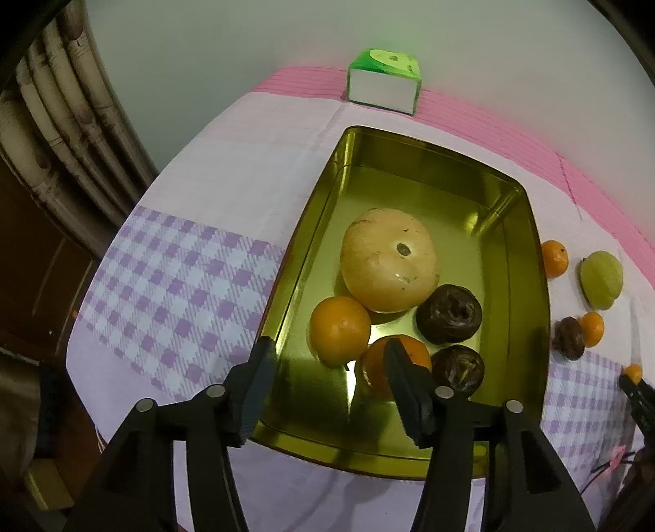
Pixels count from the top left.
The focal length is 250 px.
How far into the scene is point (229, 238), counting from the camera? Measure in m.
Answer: 0.191 m.
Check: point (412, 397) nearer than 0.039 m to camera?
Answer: No.
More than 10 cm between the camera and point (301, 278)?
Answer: Yes.
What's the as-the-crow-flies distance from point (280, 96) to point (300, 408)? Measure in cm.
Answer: 38.4 cm.
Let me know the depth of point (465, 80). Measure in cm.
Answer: 28.2 cm.
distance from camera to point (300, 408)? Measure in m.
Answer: 0.143 m.
